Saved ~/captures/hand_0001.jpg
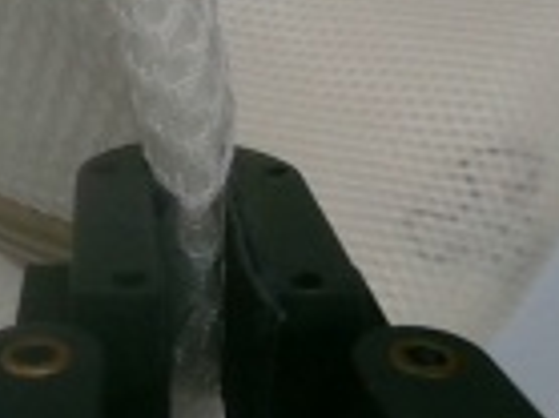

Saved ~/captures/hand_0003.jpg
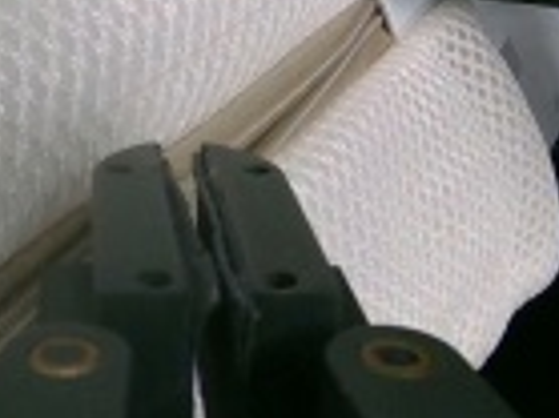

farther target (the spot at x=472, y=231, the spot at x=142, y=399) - the spot at x=472, y=231
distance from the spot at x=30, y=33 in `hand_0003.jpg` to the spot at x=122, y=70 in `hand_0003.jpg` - 1.8 centimetres
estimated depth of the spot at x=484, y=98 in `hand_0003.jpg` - 21.1 centimetres
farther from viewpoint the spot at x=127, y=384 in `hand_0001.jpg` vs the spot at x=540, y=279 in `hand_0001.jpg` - the spot at x=540, y=279 in `hand_0001.jpg`
